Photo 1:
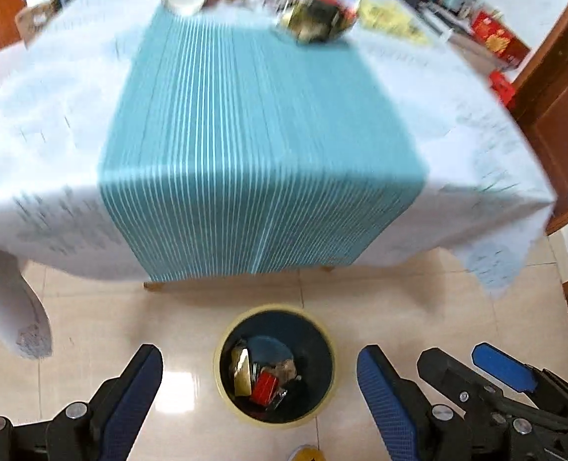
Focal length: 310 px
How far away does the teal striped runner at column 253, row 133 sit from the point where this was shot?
192mm

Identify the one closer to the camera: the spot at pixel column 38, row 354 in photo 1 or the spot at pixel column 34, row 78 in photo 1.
The spot at pixel column 34, row 78 in photo 1

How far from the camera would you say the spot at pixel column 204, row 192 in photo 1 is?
186mm

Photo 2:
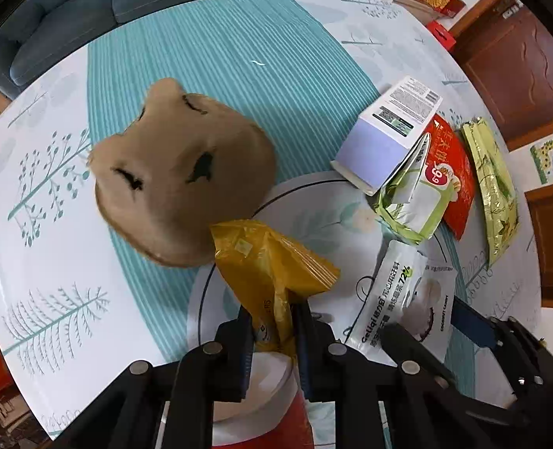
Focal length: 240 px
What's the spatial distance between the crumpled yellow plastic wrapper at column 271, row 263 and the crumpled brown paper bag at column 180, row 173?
50mm

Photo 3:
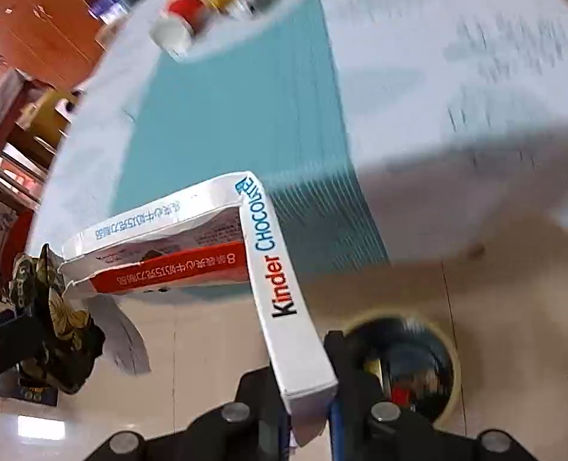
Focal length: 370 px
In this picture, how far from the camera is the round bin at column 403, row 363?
732mm

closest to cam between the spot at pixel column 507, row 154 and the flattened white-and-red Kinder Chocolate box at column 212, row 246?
The flattened white-and-red Kinder Chocolate box at column 212, row 246

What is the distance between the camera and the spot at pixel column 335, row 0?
328mm

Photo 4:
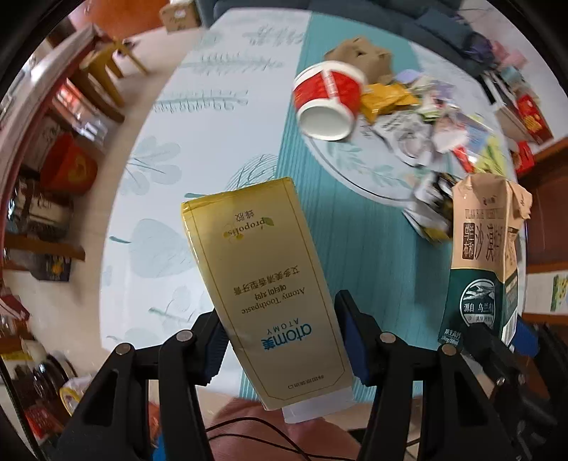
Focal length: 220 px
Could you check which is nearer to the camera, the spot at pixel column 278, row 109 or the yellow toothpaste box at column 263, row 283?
The yellow toothpaste box at column 263, row 283

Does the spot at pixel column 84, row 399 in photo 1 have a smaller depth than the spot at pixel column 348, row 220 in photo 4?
No

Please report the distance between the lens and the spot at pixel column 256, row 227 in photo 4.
89mm

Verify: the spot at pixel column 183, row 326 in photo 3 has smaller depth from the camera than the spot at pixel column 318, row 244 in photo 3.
No

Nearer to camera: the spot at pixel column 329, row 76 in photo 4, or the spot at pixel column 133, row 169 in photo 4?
The spot at pixel column 329, row 76 in photo 4

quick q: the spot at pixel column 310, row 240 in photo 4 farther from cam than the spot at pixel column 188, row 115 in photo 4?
No

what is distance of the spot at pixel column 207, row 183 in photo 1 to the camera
181mm

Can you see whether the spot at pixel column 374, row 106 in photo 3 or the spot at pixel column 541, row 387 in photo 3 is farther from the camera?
The spot at pixel column 541, row 387 in photo 3

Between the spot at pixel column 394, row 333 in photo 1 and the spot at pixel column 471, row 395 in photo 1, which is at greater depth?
The spot at pixel column 394, row 333 in photo 1

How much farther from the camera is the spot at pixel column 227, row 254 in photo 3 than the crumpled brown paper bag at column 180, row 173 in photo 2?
52mm

